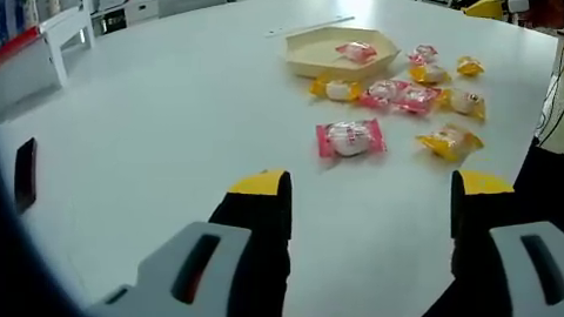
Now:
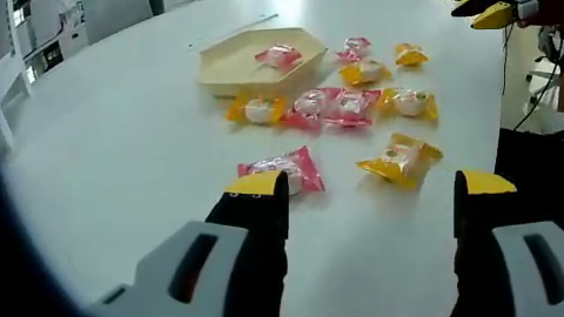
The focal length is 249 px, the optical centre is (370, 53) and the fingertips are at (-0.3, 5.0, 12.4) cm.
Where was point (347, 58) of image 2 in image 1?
[415, 61]
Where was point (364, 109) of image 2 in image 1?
[426, 101]
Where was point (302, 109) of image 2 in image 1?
[375, 93]
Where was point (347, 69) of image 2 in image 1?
[415, 70]
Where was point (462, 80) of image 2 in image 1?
[510, 92]
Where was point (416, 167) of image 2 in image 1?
[461, 147]
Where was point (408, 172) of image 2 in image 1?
[454, 148]
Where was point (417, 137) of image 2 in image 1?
[465, 128]
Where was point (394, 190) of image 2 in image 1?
[441, 162]
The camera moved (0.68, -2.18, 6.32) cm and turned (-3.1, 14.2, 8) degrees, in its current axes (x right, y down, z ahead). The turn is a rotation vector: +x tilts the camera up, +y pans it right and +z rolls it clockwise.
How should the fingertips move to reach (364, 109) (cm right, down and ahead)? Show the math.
In image 1: (426, 101)
Lens distortion: small
Corrected for the turn = (426, 101) rotated by (3.1, -14.2, -8) degrees = (368, 82)
Parallax in y = 82 - 109 = -27 px
Pixels from centre = 82 - 53 = 29 px
Depth = (focal length * move down - pixels from centre * move ahead) / parallax = (249 * (-2.18) - 29 * 6.32) / (-27) = (-542.82 - 183.28) / (-27) = -726.1 / (-27) = 26.9 cm
Right of the camera ≈ -0.6 cm
Down from the camera ≈ 6.3 cm
From the fingertips = (right, down, depth) - fingertips = (-0.6, 6.3, 26.9) - (-0.3, 5.0, 12.4) = (-0.3, 1.3, 14.5) cm
Between the fingers? no
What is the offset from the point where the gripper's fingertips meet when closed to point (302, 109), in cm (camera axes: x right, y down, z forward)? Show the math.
In image 1: (375, 93)
Lens distortion: too large to triangulate
Depth ≈ 25.7 cm
Right of the camera ≈ -7.3 cm
Down from the camera ≈ 6.1 cm
From the fingertips = (right, down, depth) - fingertips = (-7.3, 6.1, 25.7) - (-0.3, 5.0, 12.4) = (-7.0, 1.1, 13.3) cm
Between the fingers? no
